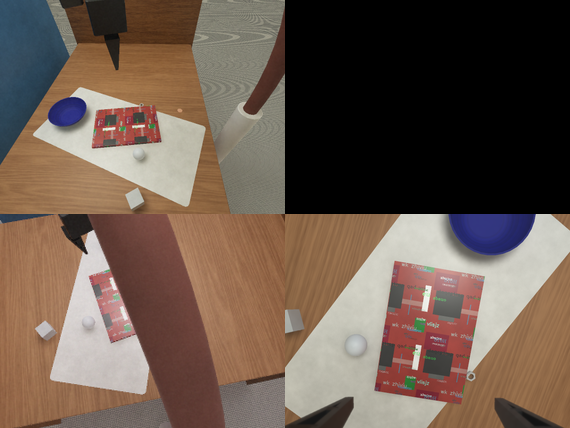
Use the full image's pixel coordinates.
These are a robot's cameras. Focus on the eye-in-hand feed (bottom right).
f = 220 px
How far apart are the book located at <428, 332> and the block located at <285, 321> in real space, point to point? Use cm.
24.9
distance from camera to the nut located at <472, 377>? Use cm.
43.0
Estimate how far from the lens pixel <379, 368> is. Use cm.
41.5
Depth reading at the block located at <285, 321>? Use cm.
37.8
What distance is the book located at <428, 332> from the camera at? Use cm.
41.4
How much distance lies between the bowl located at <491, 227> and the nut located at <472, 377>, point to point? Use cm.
28.2
